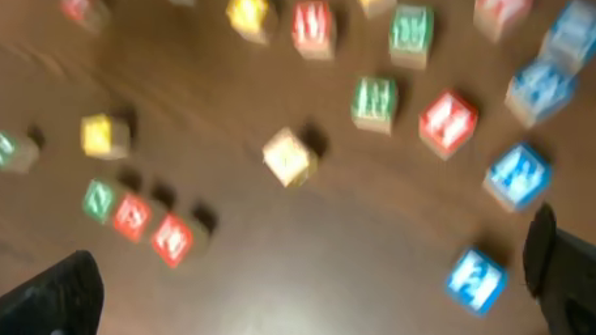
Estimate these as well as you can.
Suppose the blue-lettered cube at 574,37 stays put and the gripper edges left from the camera's view. Does the gap between them shrink?
no

Counting everything to the gripper's right as seen by the camera, is the blue-lettered cube at 574,37 one of the things counted?
yes

